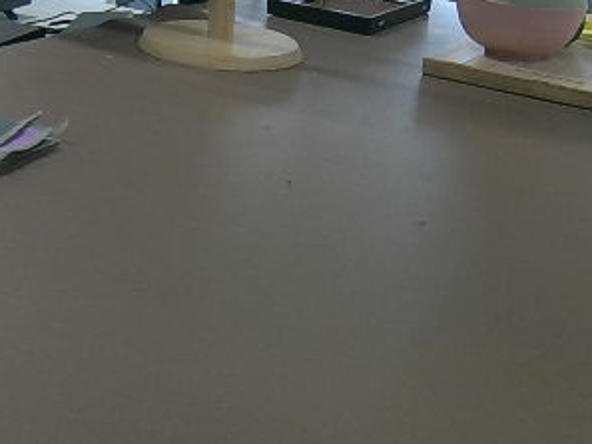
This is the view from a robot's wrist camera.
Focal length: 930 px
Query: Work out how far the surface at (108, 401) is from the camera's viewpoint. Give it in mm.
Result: 360 millimetres
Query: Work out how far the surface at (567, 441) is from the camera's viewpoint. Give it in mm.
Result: 349 millimetres
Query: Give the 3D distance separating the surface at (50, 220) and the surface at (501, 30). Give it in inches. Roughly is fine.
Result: 20 inches
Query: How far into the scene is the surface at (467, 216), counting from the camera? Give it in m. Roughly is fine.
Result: 0.56 metres
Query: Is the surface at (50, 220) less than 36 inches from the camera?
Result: Yes
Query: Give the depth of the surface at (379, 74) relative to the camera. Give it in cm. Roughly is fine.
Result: 86 centimetres
